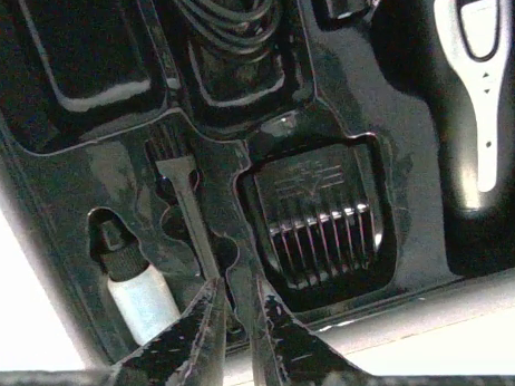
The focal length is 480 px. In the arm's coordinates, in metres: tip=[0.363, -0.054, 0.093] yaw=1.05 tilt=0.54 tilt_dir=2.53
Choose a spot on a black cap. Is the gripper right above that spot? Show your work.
Black cap: at (123, 260)
Where the gripper would land: (233, 252)
Offset right in the picture: about -0.040 m
Offset up in the picture: about -0.002 m
Picture right, in the arm's axes = (cos(yaw), sin(yaw)) = (cos(1.05), sin(1.05)) = (0.498, 0.867)
Picture up, in the arm's axes = (-sin(yaw), cos(yaw)) = (-0.867, 0.498)
Move = offset right * picture right + offset up * picture up = -0.040 * (0.498, 0.867) + (-0.002) * (-0.867, 0.498) = (-0.018, -0.036) m
New position = tip + move = (0.363, -0.054) + (-0.018, -0.036) = (0.345, -0.090) m
Distance to move = sqrt((-0.018)^2 + (-0.036)^2) = 0.040 m
Lined up (within 0.02 m)? 0.040 >= 0.02, so no
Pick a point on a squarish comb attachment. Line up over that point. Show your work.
Squarish comb attachment: at (320, 225)
Where the gripper would land: (233, 252)
Offset right in the picture: about 0.034 m
Offset up in the picture: about 0.008 m
Picture right, in the arm's axes = (cos(yaw), sin(yaw)) = (cos(1.05), sin(1.05)) = (0.498, 0.867)
Picture up, in the arm's axes = (-sin(yaw), cos(yaw)) = (-0.867, 0.498)
Move = offset right * picture right + offset up * picture up = 0.034 * (0.498, 0.867) + 0.008 * (-0.867, 0.498) = (0.010, 0.033) m
New position = tip + move = (0.363, -0.054) + (0.010, 0.033) = (0.373, -0.021) m
Distance to move = sqrt(0.010^2 + 0.033^2) = 0.034 m
Lined up to begin with (within 0.02 m)? 0.034 >= 0.02, so no
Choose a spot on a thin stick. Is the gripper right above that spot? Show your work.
Thin stick: at (184, 192)
Where the gripper would land: (233, 252)
Offset right in the picture: about -0.017 m
Offset up in the picture: about 0.024 m
Picture right, in the arm's axes = (cos(yaw), sin(yaw)) = (cos(1.05), sin(1.05)) = (0.498, 0.867)
Picture up, in the arm's axes = (-sin(yaw), cos(yaw)) = (-0.867, 0.498)
Move = offset right * picture right + offset up * picture up = -0.017 * (0.498, 0.867) + 0.024 * (-0.867, 0.498) = (-0.029, -0.003) m
New position = tip + move = (0.363, -0.054) + (-0.029, -0.003) = (0.334, -0.057) m
Distance to move = sqrt((-0.029)^2 + (-0.003)^2) = 0.029 m
Lined up (within 0.02 m)? 0.029 >= 0.02, so no
